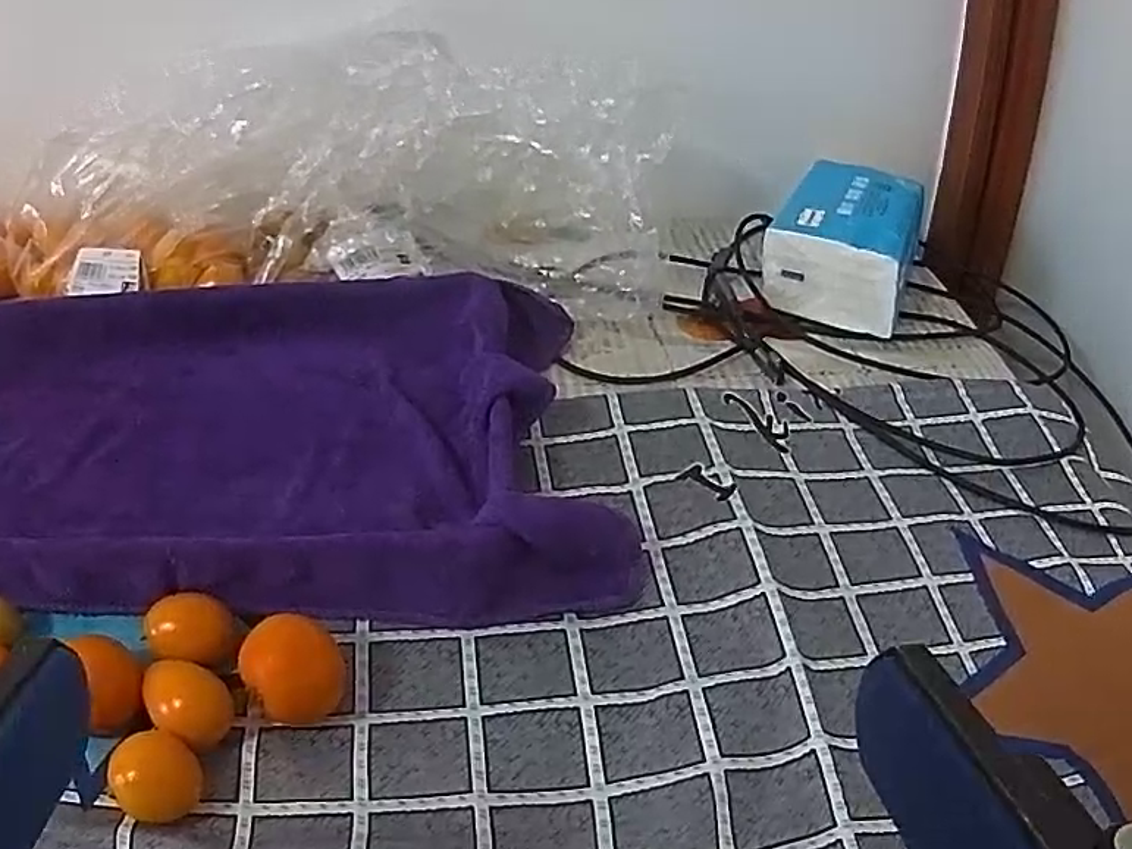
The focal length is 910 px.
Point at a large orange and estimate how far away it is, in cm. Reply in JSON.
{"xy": [295, 672], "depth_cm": 31.0}
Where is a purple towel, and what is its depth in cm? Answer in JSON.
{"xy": [263, 445], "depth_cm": 44.8}
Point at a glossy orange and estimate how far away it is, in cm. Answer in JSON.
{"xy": [190, 705], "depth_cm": 30.4}
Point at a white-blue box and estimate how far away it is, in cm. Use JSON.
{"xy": [842, 241], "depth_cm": 51.1}
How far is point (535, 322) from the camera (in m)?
0.520
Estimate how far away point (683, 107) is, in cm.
62.1
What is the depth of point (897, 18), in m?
0.583
